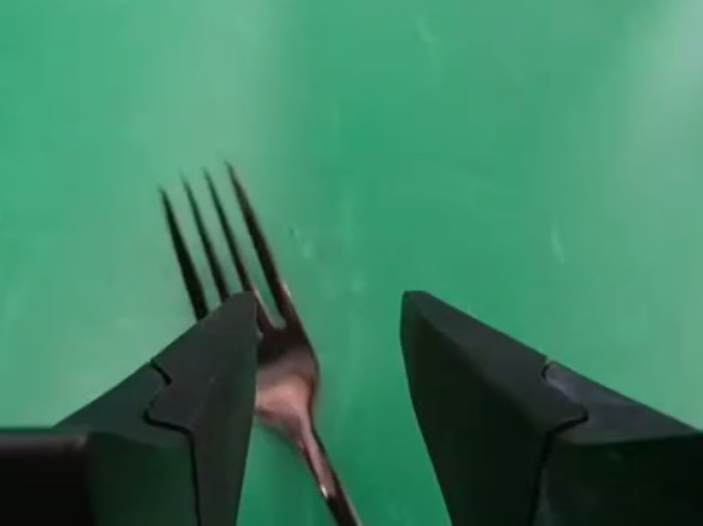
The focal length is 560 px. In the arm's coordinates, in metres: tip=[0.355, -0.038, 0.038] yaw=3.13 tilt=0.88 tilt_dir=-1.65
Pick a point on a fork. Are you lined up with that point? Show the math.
Fork: at (272, 334)
Going straight down, the gripper lands at: (306, 374)
Offset right in the image ~ -0.009 m
Offset up in the image ~ 0.010 m
Image right, in the arm's axes = (cos(yaw), sin(yaw)) = (cos(3.13), sin(3.13)) = (-1.000, 0.012)
Image up, in the arm's axes = (-sin(yaw), cos(yaw)) = (-0.012, -1.000)
Move = offset right * image right + offset up * image up = -0.009 * (-1.000, 0.012) + 0.010 * (-0.012, -1.000) = (0.009, -0.010) m
New position = tip + move = (0.355, -0.038) + (0.009, -0.010) = (0.364, -0.048) m
Length of the move = sqrt(0.009**2 + (-0.010)**2) = 0.013 m
Lined up (within 0.02 m)? 0.013 < 0.02, so yes
